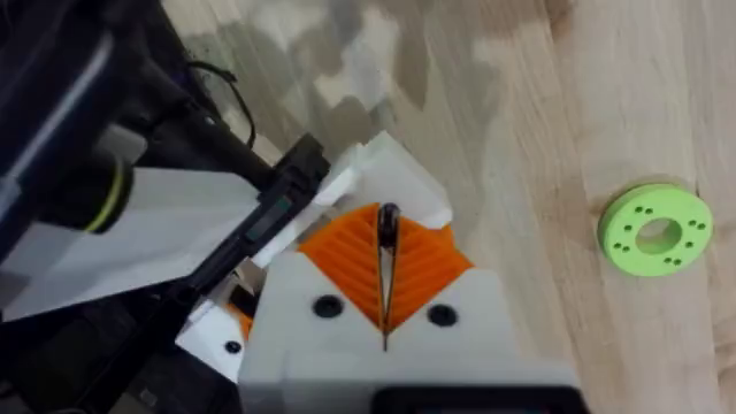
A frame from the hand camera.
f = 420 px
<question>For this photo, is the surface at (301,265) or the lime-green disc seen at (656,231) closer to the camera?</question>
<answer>The surface at (301,265), it seems.</answer>
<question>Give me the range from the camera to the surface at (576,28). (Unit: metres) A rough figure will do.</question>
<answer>It's roughly 0.33 m from the lens.</answer>
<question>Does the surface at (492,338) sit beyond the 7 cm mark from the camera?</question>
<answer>Yep.</answer>
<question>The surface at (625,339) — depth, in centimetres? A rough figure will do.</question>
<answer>That's 44 cm.</answer>
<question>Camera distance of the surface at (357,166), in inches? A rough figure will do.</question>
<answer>Looks like 8 in.</answer>
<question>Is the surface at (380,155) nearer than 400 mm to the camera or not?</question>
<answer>Yep.</answer>
